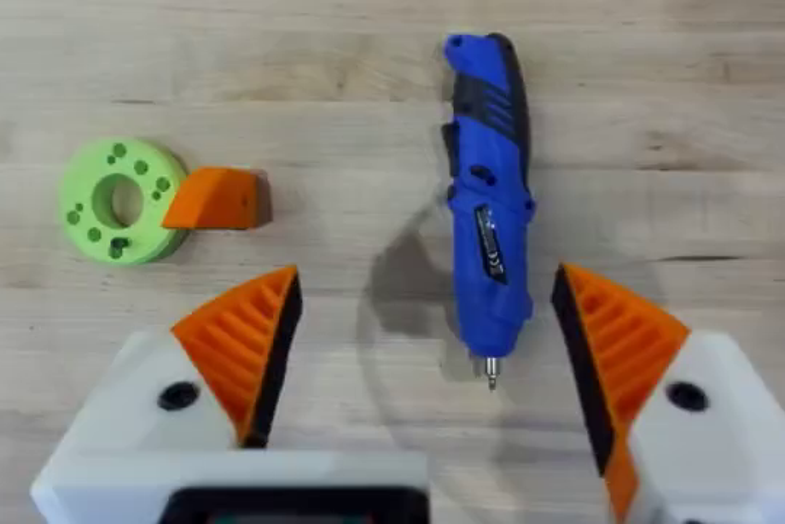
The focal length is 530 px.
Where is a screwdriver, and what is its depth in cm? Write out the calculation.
Pixel: (486, 204)
Endpoints: (480, 35), (500, 357)
Size in pixels = √((500 - 480)² + (357 - 35)²) = 323 px
Physical size ≈ 19.9 cm
Depth = focal length · physical size / size in pixels = 530 · 19.9 / 323 = 32.7 cm
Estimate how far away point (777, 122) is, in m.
0.349
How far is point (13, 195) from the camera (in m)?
0.389
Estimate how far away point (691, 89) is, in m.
0.352
